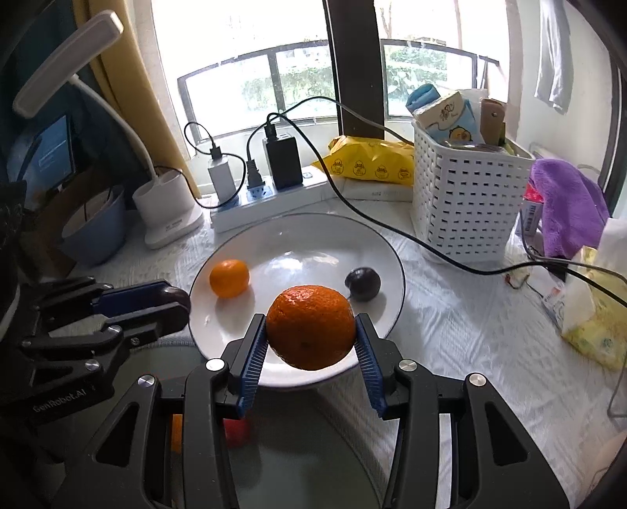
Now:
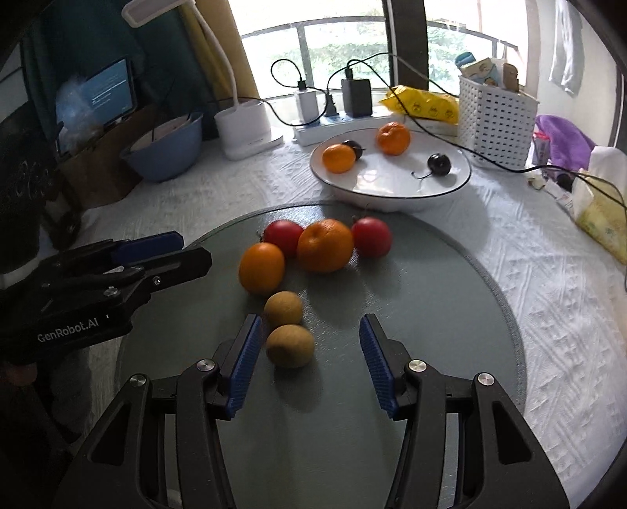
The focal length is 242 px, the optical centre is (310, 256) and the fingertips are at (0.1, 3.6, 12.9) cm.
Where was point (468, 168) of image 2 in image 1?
[403, 286]
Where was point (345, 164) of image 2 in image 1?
[236, 288]
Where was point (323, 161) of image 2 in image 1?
[210, 284]
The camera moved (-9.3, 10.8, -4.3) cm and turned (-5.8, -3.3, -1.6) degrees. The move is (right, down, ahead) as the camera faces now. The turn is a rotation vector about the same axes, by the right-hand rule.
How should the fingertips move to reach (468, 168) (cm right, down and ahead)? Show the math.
Match in image 1: (403, 286)
Lens distortion: too large to triangulate
Estimated depth ≈ 19.9 cm
Right of the camera ≈ 16.4 cm
Down from the camera ≈ -9.1 cm
From the fingertips = (right, down, depth) − fingertips = (16.4, -9.1, 19.9) − (0.1, 3.6, 12.9) = (16.3, -12.7, 7.0) cm
Between the fingers? no
